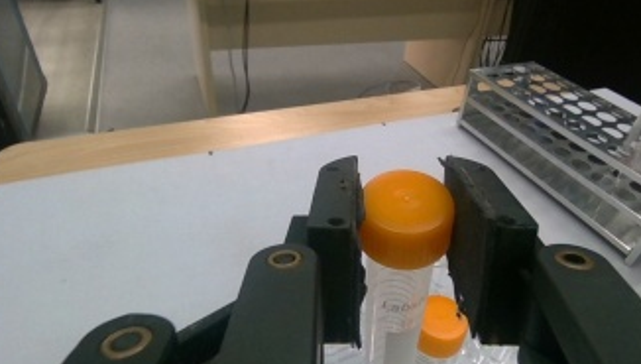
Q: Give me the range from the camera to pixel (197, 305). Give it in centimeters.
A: It's 29.7 centimeters away.
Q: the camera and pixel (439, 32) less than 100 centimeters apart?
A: No
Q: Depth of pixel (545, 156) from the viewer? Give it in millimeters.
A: I'd say 394 millimeters.
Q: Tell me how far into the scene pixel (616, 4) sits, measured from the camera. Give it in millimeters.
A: It's about 1092 millimeters away.
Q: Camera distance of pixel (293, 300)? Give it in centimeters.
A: Roughly 6.5 centimeters from the viewpoint.
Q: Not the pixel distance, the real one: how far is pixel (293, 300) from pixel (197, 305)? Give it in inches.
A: 10.0 inches or so.
